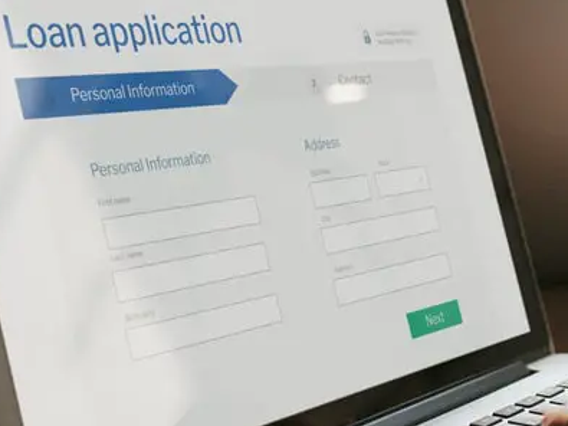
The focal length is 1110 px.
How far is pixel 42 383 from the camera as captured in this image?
1.64 feet

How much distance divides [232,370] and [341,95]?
0.69ft

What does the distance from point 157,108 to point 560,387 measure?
31cm

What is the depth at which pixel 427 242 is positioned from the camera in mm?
716

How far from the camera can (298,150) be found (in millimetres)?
652

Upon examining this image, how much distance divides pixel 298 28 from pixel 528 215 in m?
0.41

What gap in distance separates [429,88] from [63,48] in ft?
0.95

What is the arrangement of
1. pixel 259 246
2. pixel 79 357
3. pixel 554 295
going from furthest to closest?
pixel 554 295 > pixel 259 246 > pixel 79 357

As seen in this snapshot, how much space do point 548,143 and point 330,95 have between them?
36cm

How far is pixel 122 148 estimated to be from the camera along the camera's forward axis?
1.85 feet

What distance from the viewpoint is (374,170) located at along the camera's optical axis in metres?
0.70

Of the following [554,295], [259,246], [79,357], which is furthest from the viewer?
[554,295]

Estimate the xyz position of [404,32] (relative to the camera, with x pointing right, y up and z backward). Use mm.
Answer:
(83, 124, -758)

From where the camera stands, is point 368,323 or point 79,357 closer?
point 79,357

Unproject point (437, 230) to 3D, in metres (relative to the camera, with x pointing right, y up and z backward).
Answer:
(0.10, -0.01, -0.73)

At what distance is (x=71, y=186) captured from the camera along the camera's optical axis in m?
0.54

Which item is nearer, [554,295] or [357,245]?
[357,245]

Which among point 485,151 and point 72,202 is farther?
point 485,151

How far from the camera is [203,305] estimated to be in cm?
57

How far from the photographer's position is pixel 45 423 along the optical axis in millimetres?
493

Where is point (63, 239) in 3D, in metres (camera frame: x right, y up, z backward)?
(-0.10, -0.01, -0.53)

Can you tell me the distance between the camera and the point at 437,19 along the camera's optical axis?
789mm

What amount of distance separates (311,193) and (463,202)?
0.15m
